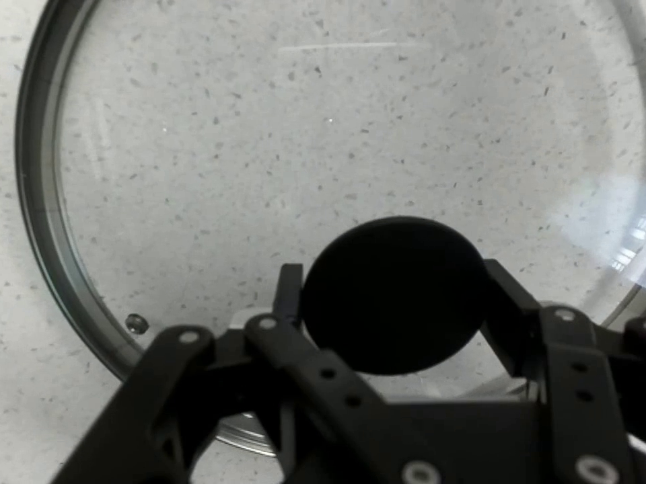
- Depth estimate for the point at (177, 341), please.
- 11.2 centimeters.
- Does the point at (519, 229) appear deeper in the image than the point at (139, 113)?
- Yep.
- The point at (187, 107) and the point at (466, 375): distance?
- 20.1 centimeters.
